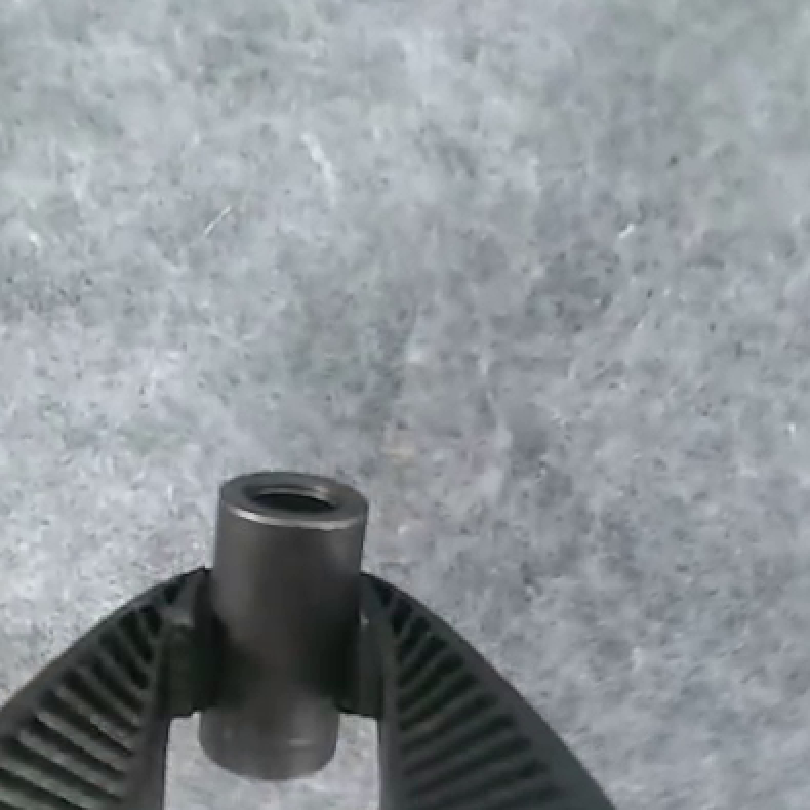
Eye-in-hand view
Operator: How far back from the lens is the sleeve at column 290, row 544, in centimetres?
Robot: 11.5
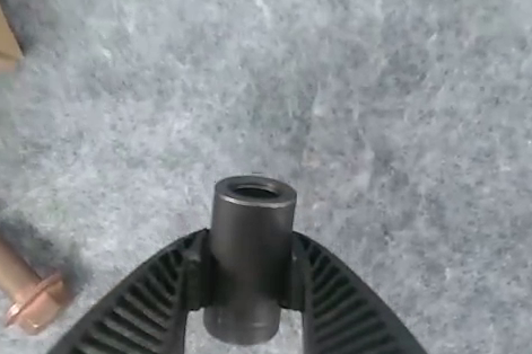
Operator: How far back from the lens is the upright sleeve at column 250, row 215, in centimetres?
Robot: 11.5
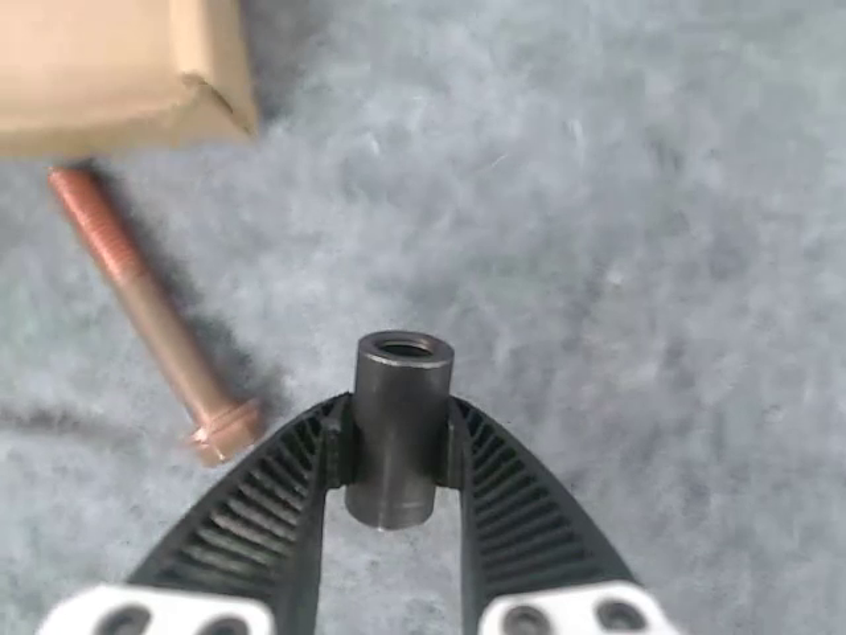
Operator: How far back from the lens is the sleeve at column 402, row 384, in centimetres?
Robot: 11.5
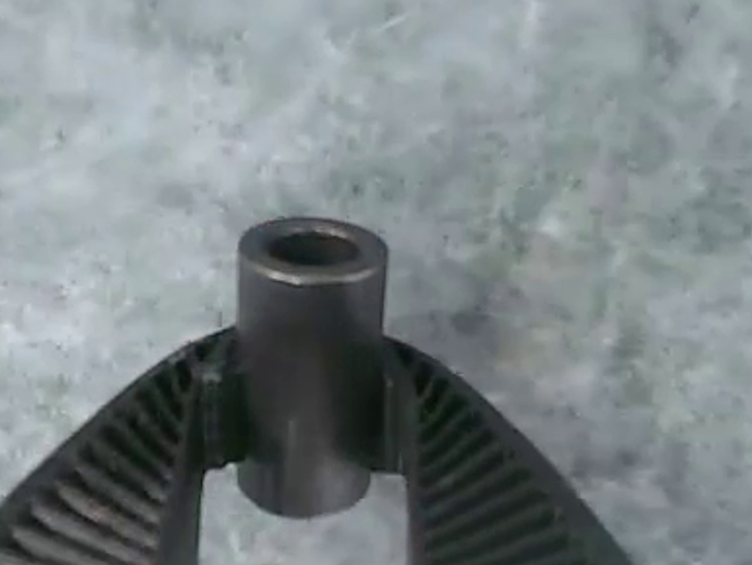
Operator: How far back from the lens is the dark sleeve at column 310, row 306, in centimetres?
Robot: 10.4
